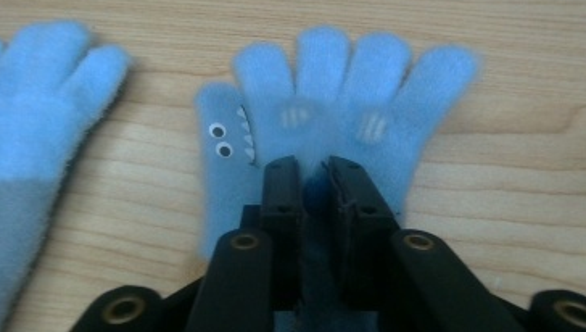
Distance of the spot at column 525, row 62 from the lens? Round it. The spot at column 525, row 62 has a depth from the camera of 14 cm.
More than 7 cm between the camera and the blue glove at pixel column 346, row 100? yes
I'm checking: the spot at column 396, row 265 further than 10 cm from the camera? no
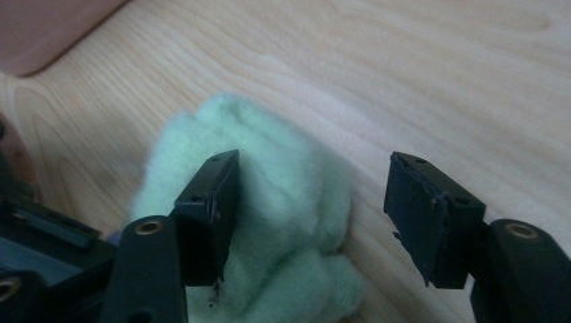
Distance of the mitten at pixel column 270, row 222 from the lens? Round it. The mitten at pixel column 270, row 222 has a depth from the camera of 8 cm.
More than 20 cm between the camera and the spot at column 321, row 119? no
I'm checking: the spot at column 241, row 34 further than 41 cm from the camera? no
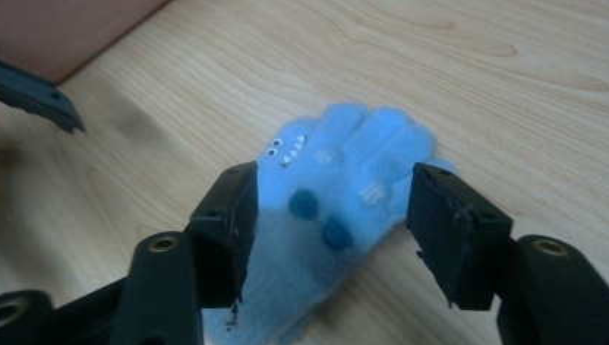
Distance of the fabric at pixel column 334, row 180 from the lens? Round it. The fabric at pixel column 334, row 180 has a depth from the camera of 16 cm.
More than 20 cm between the camera and the spot at column 498, row 247? no
I'm checking: the spot at column 497, row 132 further than 9 cm from the camera? yes
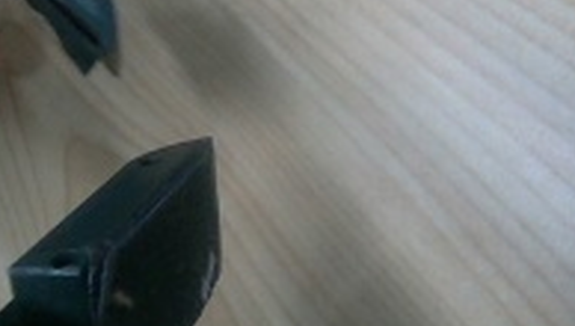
Distance of the spot at column 161, row 10 from the lens? Round it. The spot at column 161, row 10 has a depth from the camera of 18 cm.
More than 20 cm between the camera and the spot at column 336, row 277? no
I'm checking: the spot at column 351, row 244 further than 9 cm from the camera? yes
